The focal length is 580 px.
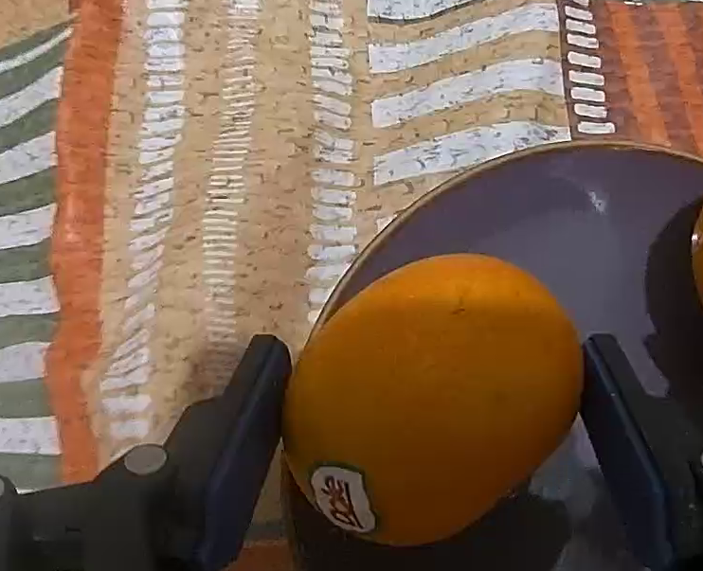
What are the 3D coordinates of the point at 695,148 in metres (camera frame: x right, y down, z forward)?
(0.136, -0.052, 0.198)

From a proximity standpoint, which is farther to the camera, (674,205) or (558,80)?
(558,80)

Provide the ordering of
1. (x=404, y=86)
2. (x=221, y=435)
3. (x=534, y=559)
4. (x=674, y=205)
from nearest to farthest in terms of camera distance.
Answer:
(x=221, y=435), (x=534, y=559), (x=674, y=205), (x=404, y=86)

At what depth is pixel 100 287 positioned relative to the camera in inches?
6.81

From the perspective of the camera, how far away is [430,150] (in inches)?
7.60

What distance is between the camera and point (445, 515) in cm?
9.9

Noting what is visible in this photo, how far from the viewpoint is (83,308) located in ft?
0.563

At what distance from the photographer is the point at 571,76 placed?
0.654 feet

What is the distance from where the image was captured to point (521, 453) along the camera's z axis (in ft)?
0.314

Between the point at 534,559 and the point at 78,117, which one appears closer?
the point at 534,559

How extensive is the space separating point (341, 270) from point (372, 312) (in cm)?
8.8

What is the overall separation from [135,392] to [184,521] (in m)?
0.082

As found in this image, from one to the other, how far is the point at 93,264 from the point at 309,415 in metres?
0.111

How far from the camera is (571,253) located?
0.514 feet

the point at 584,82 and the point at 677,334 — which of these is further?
the point at 584,82

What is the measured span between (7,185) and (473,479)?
7.39 inches

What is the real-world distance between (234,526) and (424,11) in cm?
20.1

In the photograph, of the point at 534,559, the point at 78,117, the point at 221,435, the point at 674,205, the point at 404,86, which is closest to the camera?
the point at 221,435

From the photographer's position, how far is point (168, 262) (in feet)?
0.551

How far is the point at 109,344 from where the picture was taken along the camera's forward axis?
0.161m

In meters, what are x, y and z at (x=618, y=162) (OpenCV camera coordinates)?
(0.080, -0.036, 0.159)

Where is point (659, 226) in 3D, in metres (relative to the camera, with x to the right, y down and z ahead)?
(0.092, -0.016, 0.158)

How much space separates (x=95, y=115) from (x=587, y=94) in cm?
18.2
